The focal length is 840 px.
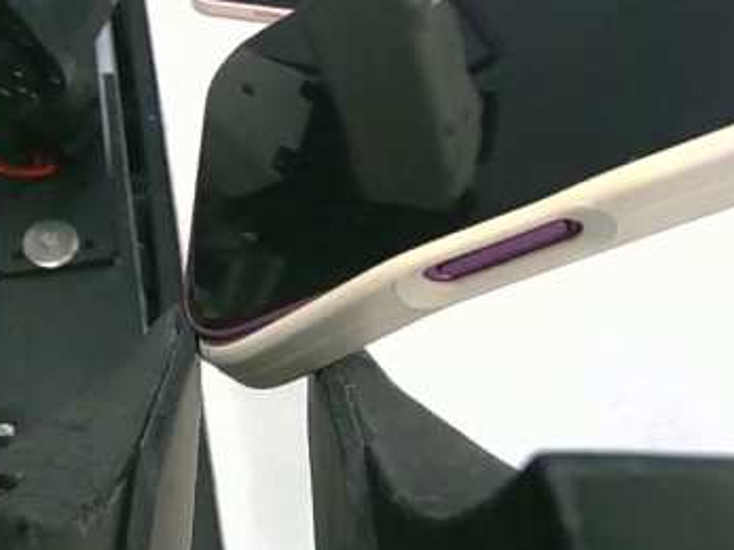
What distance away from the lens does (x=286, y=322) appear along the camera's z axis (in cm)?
11.1

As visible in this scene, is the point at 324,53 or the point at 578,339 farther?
the point at 578,339

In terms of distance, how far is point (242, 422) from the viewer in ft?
1.430

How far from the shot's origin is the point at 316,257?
0.367 feet

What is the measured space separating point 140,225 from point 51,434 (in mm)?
410

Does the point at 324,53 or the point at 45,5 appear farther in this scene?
the point at 45,5

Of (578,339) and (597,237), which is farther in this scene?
(578,339)

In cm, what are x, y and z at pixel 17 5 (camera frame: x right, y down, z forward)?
(-15.7, -12.1, 35.4)

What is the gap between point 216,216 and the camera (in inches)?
5.22

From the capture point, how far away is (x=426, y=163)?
10.9 cm

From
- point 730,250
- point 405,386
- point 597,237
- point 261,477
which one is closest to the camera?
point 597,237

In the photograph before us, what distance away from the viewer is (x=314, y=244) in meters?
0.114

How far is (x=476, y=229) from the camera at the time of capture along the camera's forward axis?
0.323ft

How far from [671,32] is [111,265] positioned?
40.6 centimetres

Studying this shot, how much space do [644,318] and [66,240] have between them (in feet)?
1.079

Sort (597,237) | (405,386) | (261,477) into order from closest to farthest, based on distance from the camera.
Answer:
(597,237) < (261,477) < (405,386)

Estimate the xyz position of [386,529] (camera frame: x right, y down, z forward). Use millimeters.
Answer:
(1, 19, 65)

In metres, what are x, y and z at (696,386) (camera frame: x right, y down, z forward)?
(0.177, 0.059, 0.475)

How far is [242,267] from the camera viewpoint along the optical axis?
4.79 inches

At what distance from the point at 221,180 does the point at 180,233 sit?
1.150 ft

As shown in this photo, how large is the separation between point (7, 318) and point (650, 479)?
456mm

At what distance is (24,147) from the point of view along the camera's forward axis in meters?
0.458

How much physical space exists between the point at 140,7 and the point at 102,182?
146 mm
